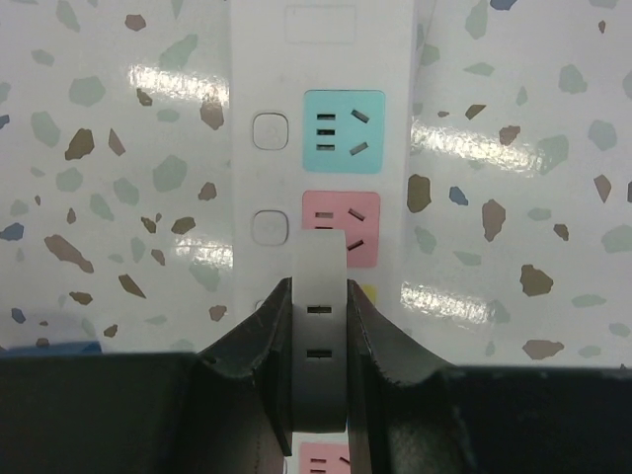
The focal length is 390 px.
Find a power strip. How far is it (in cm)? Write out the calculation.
Position in the image: (323, 69)
Edges: (232, 160), (407, 160)
Apparent size = 407 - 232 = 175 px
Actual size: about 7.5 cm
Depth = focal length * actual size / apparent size = 390 * 7.5 / 175 = 16.7 cm
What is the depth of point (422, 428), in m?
0.031
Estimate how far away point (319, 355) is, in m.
0.112
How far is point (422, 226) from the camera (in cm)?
20.0
